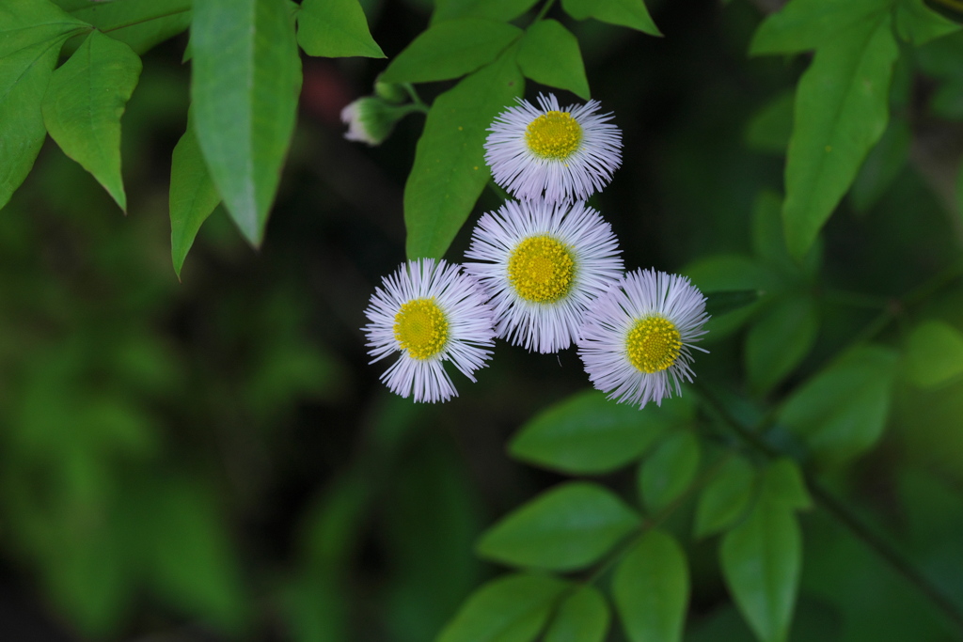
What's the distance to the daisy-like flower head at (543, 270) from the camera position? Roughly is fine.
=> 14cm
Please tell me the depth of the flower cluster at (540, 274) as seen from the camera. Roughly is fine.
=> 14cm
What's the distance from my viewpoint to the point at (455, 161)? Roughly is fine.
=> 14cm
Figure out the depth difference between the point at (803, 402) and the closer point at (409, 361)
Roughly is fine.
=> 5cm
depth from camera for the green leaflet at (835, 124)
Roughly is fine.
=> 14cm
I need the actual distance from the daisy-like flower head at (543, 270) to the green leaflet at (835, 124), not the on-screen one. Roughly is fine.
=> 5cm
